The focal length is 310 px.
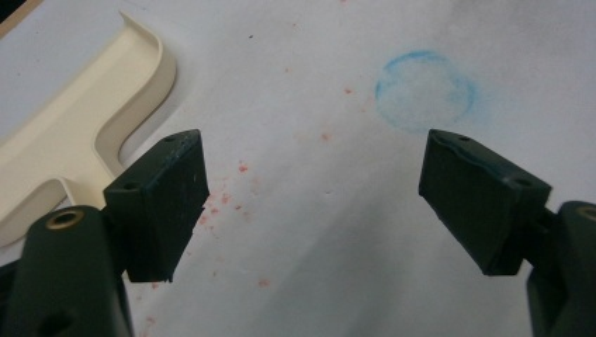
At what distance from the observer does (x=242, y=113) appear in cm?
17.7

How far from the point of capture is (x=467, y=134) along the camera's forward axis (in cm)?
13.5

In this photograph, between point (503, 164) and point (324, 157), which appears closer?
point (503, 164)

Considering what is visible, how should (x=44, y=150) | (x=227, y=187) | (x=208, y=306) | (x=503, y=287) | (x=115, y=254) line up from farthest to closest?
1. (x=44, y=150)
2. (x=227, y=187)
3. (x=208, y=306)
4. (x=503, y=287)
5. (x=115, y=254)

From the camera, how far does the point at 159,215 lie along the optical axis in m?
0.076

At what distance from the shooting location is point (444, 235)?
0.121 metres

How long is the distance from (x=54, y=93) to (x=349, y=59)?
0.765 feet

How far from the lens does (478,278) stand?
0.112m

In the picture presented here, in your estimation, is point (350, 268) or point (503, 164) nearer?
point (503, 164)

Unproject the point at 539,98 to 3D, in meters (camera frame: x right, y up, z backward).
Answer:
(0.106, 0.031, -0.133)

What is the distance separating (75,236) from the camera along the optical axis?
0.213 ft

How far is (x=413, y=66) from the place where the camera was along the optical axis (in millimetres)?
157

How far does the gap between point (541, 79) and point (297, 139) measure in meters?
0.115

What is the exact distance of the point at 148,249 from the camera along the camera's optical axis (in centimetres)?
7.6

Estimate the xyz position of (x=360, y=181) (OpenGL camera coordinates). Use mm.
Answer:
(29, -6, -140)

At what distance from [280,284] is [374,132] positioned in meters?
0.083

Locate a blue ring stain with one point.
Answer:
(423, 90)
